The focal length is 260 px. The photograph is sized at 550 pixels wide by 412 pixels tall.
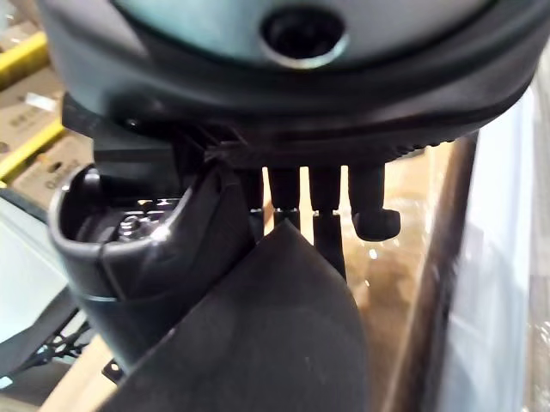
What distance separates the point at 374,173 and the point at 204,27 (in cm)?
8.3

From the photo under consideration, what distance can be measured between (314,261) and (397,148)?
3.9cm

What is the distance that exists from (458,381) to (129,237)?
12.7 cm

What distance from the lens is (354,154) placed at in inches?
2.71

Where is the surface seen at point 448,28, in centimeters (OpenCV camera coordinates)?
(2.7, -2.9, 4.2)

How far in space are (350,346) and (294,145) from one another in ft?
0.176

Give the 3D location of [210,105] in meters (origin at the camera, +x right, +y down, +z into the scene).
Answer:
(-0.013, -0.021, 0.051)

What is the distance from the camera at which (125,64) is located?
0.152ft

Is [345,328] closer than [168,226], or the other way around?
[168,226]

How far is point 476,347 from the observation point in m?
0.104

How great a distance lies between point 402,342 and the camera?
0.424 ft

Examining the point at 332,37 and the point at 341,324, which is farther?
the point at 341,324

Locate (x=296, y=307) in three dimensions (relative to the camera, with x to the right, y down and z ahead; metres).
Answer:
(0.004, 0.024, 0.066)

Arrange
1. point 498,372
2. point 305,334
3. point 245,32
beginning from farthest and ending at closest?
point 498,372 → point 305,334 → point 245,32

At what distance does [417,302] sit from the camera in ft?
0.440

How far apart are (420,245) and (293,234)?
97 mm

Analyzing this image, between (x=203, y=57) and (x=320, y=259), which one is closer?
(x=203, y=57)

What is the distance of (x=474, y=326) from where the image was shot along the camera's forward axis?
10.8cm

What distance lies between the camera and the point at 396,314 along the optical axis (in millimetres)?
137

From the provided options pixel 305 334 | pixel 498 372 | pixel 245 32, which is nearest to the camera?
pixel 245 32

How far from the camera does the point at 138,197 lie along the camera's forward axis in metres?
0.061

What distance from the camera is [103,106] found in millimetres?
56
